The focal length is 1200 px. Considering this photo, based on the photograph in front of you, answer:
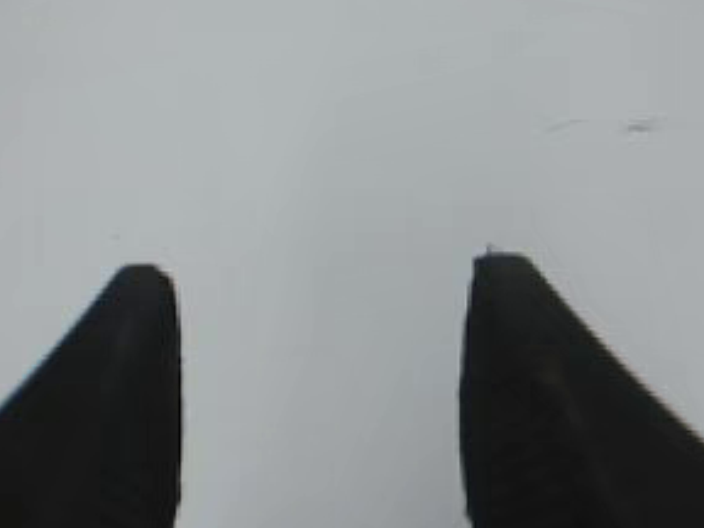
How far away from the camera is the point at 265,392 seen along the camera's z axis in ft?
1.123

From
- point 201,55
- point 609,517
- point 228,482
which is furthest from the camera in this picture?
point 201,55

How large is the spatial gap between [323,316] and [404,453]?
0.149 ft

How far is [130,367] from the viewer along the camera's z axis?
0.314 feet

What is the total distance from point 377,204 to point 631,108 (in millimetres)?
93

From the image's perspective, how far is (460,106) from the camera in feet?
1.278

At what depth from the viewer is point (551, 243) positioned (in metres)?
0.369

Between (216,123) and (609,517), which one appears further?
(216,123)

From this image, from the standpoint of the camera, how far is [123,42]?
393 mm

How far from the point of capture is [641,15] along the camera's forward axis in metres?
0.411

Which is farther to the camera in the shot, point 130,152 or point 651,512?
point 130,152

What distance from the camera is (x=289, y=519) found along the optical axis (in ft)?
1.075

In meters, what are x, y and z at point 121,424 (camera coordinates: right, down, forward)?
(-0.017, 0.012, 0.090)

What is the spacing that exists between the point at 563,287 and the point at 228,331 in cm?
10.0

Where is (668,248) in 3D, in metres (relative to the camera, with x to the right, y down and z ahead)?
(0.097, -0.005, 0.371)

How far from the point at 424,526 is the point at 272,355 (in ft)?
0.204

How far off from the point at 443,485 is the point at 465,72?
13.8 centimetres

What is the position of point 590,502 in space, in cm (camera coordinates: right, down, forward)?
(1.5, 1.5, 8.1)

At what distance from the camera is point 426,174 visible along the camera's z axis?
1.236ft

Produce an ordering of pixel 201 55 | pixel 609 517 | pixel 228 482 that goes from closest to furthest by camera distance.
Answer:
pixel 609 517 → pixel 228 482 → pixel 201 55

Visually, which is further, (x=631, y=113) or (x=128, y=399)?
(x=631, y=113)

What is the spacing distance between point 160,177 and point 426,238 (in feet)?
0.277

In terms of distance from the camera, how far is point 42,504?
79mm
